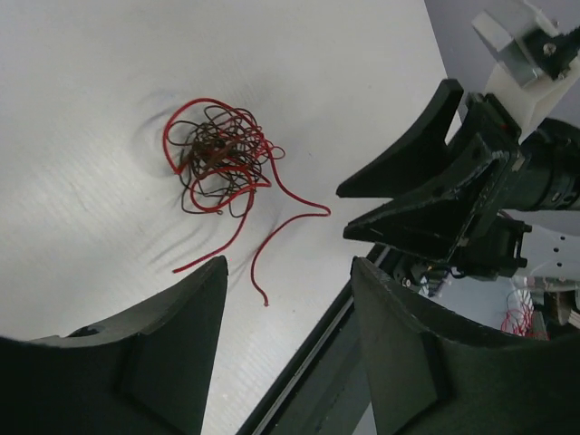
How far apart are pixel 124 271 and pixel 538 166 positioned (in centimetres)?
31.4

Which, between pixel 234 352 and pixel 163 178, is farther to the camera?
pixel 234 352

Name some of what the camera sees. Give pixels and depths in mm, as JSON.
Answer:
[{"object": "knot", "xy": [217, 159], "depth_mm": 329}]

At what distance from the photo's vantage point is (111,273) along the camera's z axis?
0.281m

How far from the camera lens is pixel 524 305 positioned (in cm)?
92.2

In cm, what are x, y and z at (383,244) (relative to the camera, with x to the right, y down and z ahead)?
(7.0, 1.6, 27.5)

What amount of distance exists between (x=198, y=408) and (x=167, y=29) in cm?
30.9

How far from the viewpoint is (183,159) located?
1.039ft

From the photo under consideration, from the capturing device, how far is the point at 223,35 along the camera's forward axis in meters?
0.339

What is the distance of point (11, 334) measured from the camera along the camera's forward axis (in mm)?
241

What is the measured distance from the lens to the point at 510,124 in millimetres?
217

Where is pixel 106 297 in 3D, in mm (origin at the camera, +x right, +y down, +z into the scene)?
(-147, 59, 280)

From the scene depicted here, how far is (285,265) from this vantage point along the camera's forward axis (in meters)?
0.399

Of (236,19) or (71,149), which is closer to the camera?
(71,149)

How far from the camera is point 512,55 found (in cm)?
19.0

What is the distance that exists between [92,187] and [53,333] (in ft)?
0.366

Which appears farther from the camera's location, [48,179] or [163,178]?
[163,178]

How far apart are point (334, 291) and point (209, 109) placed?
0.265 metres
